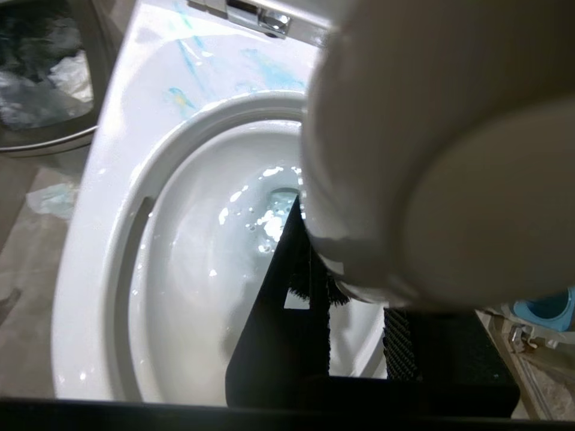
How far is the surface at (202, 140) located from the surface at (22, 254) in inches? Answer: 23 inches
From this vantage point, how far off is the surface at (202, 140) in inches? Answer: 17 inches
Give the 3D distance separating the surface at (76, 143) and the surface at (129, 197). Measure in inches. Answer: 8 inches
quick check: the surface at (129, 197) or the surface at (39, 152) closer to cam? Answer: The surface at (129, 197)
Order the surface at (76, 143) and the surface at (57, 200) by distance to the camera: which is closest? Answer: The surface at (76, 143)
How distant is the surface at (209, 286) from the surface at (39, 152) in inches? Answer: 11 inches
